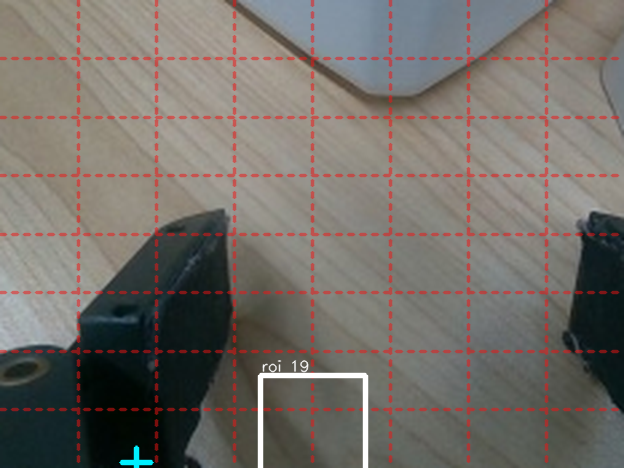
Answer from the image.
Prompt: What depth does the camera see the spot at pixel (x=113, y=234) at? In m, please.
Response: 0.119 m.

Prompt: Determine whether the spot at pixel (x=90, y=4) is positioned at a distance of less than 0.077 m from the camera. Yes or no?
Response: No.

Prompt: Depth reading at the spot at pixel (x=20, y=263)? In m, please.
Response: 0.117 m.

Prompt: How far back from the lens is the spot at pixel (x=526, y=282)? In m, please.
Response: 0.109 m.

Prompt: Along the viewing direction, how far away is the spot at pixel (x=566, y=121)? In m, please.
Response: 0.127 m.

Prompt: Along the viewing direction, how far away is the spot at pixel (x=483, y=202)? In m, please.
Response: 0.118 m.

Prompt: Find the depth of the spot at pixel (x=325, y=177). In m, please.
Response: 0.123 m.

